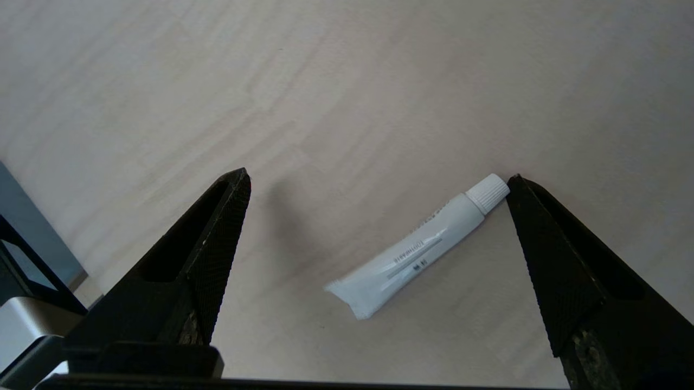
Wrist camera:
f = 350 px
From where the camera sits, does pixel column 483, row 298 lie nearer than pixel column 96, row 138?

Yep

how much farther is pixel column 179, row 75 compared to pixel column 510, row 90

About 2.8 cm

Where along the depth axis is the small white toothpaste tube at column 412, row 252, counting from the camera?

About 11.8 cm

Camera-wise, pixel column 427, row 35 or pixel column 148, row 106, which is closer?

Pixel column 427, row 35

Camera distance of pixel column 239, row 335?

About 13.1 cm

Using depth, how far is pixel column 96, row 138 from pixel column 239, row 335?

About 10.4 cm

